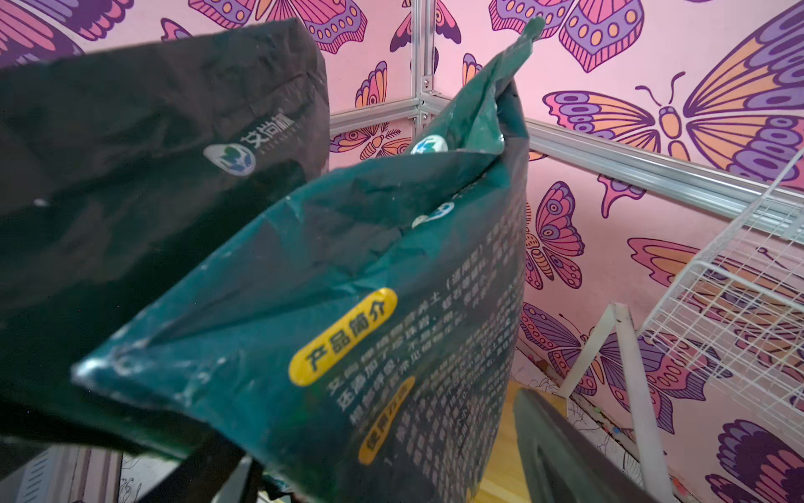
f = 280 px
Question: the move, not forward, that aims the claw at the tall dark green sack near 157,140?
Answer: left: 85 mm, up: 75 mm

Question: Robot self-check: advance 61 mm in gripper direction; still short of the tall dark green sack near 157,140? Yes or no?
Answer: no

